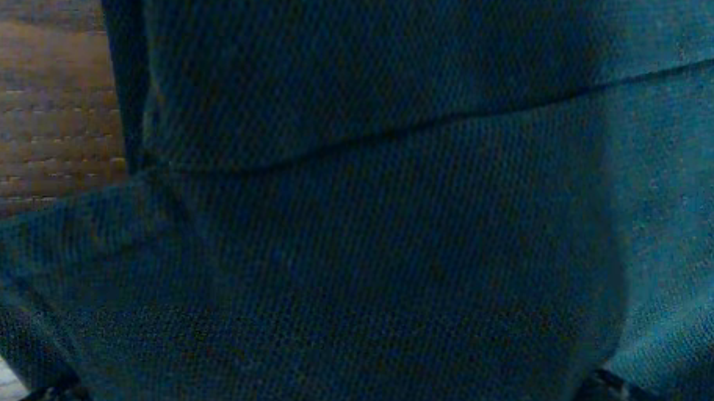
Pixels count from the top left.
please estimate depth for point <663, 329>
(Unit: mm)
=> 115
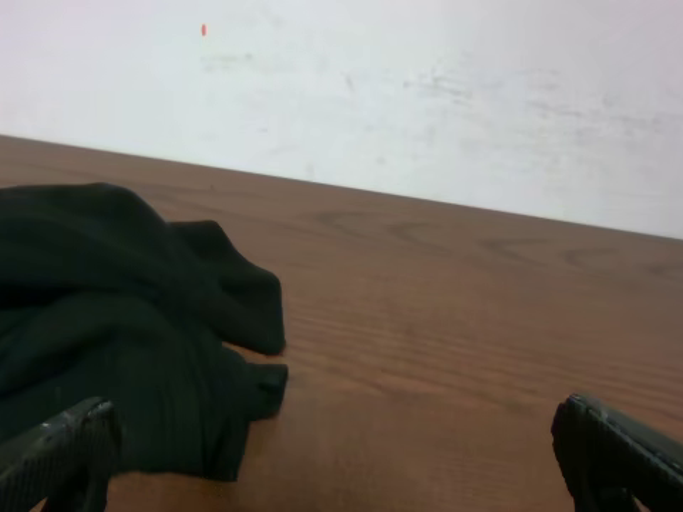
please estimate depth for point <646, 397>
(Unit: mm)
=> 357
